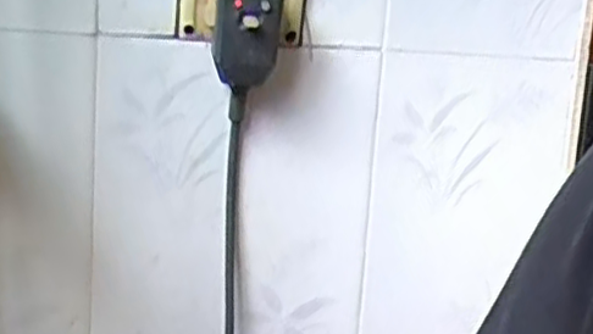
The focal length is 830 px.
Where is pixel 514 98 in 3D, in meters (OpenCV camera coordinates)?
(0.162, -0.051, 0.622)

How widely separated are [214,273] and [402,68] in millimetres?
199

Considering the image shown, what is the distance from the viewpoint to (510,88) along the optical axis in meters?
0.620

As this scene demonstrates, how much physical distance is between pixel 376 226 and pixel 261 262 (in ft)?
0.296

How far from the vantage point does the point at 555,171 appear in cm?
63.6

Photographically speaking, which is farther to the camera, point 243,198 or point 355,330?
point 355,330

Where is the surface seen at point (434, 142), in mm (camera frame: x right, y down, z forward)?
(101, -18, 612)

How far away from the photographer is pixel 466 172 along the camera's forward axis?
622 millimetres

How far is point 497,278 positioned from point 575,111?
0.140 m

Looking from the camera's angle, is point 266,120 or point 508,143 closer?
point 266,120

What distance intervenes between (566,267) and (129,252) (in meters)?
0.369

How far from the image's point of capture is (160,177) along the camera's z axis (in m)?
0.562

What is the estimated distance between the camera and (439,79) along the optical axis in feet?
1.989

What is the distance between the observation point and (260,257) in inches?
23.16

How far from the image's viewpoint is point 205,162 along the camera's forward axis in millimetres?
579

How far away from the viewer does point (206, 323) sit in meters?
0.597

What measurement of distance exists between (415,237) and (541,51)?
166mm

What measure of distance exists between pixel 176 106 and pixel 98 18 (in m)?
0.077

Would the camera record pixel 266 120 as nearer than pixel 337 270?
Yes

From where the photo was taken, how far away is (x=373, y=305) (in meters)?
0.632

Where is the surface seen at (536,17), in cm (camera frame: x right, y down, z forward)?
(17.6, -11.0, 61.6)
